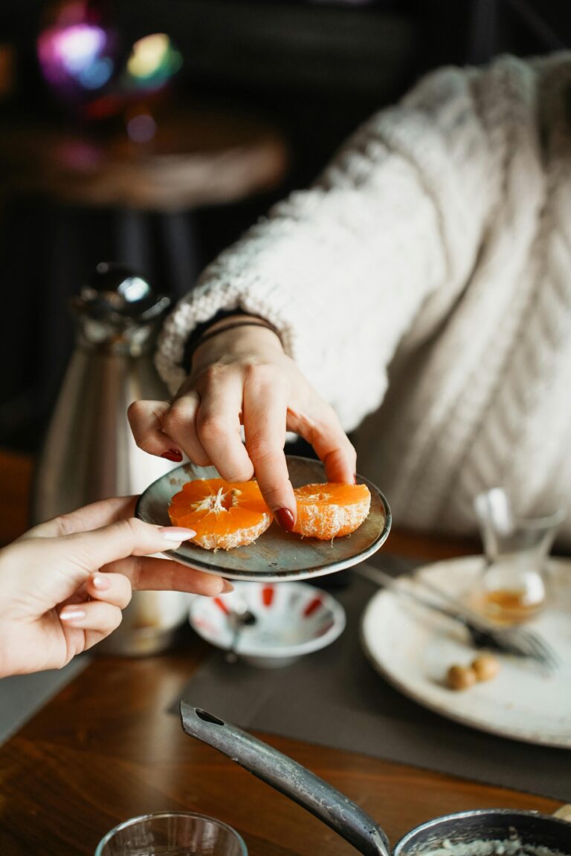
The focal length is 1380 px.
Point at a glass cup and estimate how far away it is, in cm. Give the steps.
Pixel: (514, 557)
Edge pixels: (502, 489), (514, 623)
Span in pixels = √((514 − 502)² + (623 − 489)²) = 135 px
True span ≈ 9.6 cm
Depth = focal length × true span ÷ span in pixels = 1380 × 9.6 ÷ 135 = 98.1 cm
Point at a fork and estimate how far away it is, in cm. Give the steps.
Pixel: (472, 620)
Edge pixels: (357, 568), (559, 663)
Span in pixels = √((559 − 357)² + (663 − 568)²) = 223 px
True span ≈ 15.4 cm
Depth = focal length × true span ÷ span in pixels = 1380 × 15.4 ÷ 223 = 95.3 cm
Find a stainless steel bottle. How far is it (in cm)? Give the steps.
Pixel: (107, 434)
Edge pixels: (100, 266), (120, 649)
Span in pixels = √((120 − 100)² + (649 − 266)²) = 384 px
True span ≈ 25.9 cm
Depth = focal length × true span ÷ span in pixels = 1380 × 25.9 ÷ 384 = 93.1 cm
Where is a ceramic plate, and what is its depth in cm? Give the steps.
Pixel: (273, 541)
Edge pixels: (136, 513), (383, 542)
Span in pixels = √((383 − 136)² + (542 − 513)²) = 249 px
True span ≈ 13.5 cm
Depth = focal length × true span ÷ span in pixels = 1380 × 13.5 ÷ 249 = 74.8 cm
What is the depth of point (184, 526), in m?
0.754
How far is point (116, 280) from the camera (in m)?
0.920
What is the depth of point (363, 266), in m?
1.061
